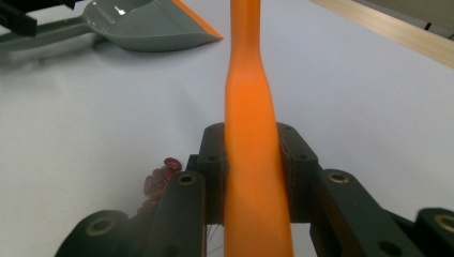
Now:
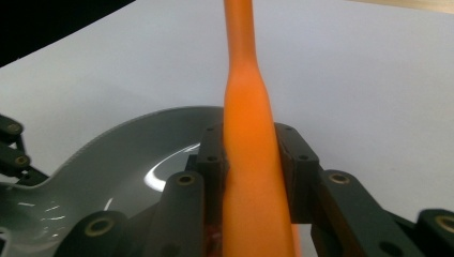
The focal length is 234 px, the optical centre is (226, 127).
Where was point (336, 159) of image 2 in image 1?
hidden
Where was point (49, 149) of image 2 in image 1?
[51, 75]
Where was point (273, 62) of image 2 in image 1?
hidden
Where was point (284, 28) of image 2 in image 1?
[284, 37]
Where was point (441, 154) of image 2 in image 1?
hidden
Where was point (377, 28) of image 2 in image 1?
[370, 64]
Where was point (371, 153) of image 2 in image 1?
hidden
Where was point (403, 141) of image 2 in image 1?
hidden
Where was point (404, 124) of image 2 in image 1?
hidden
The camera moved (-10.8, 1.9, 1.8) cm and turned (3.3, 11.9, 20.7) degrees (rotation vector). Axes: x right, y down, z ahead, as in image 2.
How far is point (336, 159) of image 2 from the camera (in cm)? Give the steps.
Same point in image 1: hidden, so can't triangulate
Depth by eye ≈ 17.1 cm
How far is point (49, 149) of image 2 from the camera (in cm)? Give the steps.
Same point in image 1: (51, 75)
Lens distortion: small
Without the rotation = (51, 75) rotated by (-3.3, -11.9, -20.7) degrees = (-45, 168)
Shift in x = -45 − 49 = -94 px
Pixels from centre = -45 − 226 = -271 px
Depth = (focal length × move right − pixels from centre × move ahead) ÷ shift = (234 × (-10.8) − (-271) × 1.8) ÷ (-94) = (-2527.2 − (-487.8)) ÷ (-94) = -2039.4 ÷ (-94) = 21.7 cm
